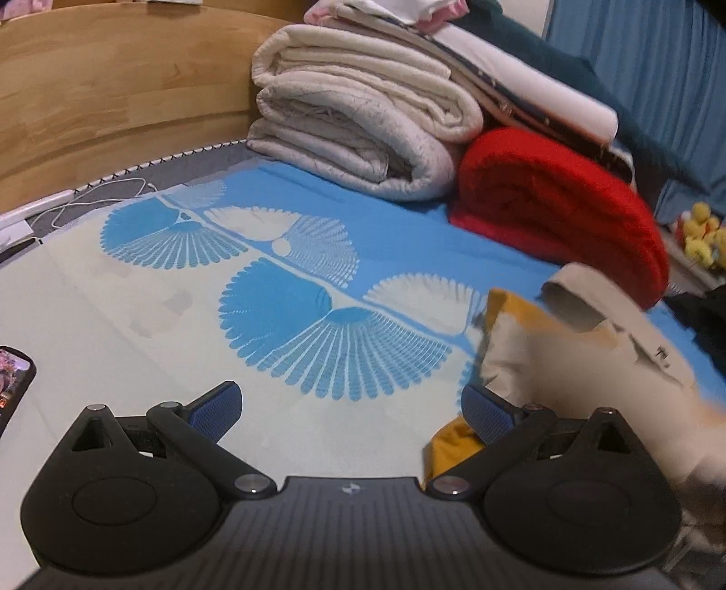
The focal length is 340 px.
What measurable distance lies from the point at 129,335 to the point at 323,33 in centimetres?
77.9

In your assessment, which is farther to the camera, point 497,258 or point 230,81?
point 230,81

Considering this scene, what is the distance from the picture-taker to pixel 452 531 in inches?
1.80

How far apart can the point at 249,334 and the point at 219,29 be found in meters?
0.774

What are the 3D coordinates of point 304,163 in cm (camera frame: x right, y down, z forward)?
(-11.5, -32.8, 74.9)

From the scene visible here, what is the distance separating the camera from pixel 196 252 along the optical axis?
431 millimetres

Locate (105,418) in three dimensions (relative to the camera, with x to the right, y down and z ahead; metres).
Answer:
(-0.071, 0.034, 0.074)

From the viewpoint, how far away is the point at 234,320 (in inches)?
13.65

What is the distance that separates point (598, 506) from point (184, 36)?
90.5cm

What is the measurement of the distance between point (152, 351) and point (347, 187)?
1.832 ft

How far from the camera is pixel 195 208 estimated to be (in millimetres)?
518

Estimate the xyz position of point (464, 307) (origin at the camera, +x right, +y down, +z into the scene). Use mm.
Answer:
(155, 7, 452)

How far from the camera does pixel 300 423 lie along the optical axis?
0.887 feet

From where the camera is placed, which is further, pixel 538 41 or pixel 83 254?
pixel 538 41

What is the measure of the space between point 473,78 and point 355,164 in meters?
0.340

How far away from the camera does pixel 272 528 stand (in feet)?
0.152

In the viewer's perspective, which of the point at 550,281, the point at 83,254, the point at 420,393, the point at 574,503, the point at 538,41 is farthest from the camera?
the point at 538,41

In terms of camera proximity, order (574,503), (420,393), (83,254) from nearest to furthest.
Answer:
1. (574,503)
2. (420,393)
3. (83,254)

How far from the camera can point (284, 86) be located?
2.266ft

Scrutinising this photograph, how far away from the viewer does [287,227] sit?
52.6 cm

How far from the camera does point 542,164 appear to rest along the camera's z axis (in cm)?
53.0

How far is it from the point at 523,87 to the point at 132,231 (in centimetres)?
82.1

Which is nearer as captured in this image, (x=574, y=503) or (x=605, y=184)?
(x=574, y=503)
